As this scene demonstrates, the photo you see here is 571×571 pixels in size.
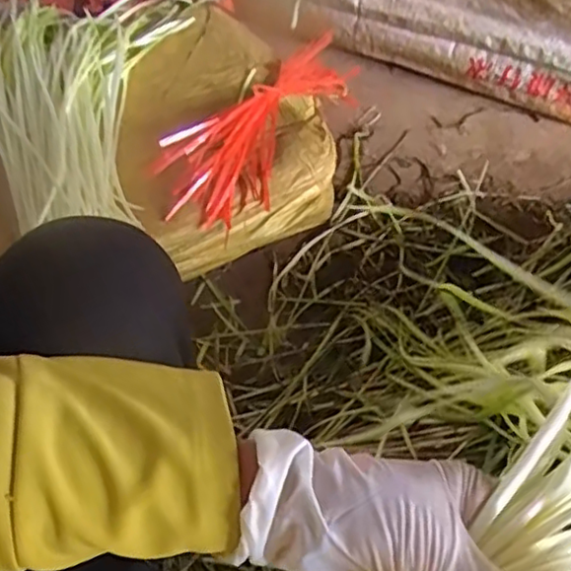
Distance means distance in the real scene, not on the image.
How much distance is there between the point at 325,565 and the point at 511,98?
33.59 inches

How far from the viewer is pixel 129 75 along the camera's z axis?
0.826 metres

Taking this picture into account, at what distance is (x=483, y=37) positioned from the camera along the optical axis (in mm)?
930

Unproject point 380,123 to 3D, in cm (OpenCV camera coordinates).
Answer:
(13.8, -23.7, 98.0)

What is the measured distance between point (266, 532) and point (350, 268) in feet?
1.897

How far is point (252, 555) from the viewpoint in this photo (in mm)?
277

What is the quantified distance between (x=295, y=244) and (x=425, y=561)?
620mm

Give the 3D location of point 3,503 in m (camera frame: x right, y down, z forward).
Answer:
(-0.119, 0.092, 0.260)

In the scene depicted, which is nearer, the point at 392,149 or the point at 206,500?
the point at 206,500

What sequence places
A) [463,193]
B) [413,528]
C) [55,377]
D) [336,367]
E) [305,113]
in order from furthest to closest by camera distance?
[463,193] > [305,113] > [336,367] > [55,377] > [413,528]

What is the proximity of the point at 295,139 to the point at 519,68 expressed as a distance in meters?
0.373

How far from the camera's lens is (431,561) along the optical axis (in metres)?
0.258

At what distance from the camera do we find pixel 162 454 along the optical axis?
0.275m

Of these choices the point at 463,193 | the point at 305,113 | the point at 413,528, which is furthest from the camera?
the point at 463,193

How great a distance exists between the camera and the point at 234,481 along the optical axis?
27.2 centimetres

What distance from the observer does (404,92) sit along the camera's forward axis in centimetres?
102.3

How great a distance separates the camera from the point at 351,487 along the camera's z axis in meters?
0.268

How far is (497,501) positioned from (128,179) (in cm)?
57.0

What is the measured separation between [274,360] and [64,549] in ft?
1.554

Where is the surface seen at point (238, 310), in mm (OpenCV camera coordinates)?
(-59, 31, 787)

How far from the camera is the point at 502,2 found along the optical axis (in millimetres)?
904

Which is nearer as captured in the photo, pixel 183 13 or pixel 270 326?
pixel 270 326
